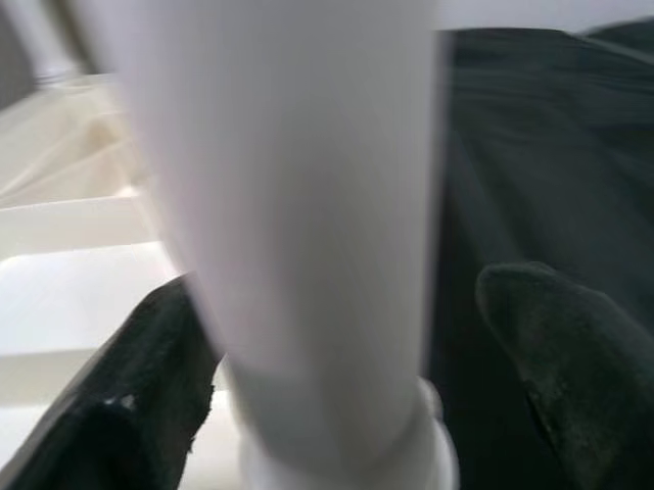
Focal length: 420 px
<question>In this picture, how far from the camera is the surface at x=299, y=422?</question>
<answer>6.9 centimetres.</answer>
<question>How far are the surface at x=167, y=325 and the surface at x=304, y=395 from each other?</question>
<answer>2.5 centimetres.</answer>
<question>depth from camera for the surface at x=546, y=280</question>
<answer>7.8 centimetres.</answer>
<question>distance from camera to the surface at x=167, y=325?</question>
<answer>6.6 centimetres.</answer>
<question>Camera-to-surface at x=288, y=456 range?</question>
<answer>7.4 centimetres.</answer>
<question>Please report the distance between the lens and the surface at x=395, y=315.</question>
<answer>6.5 centimetres.</answer>
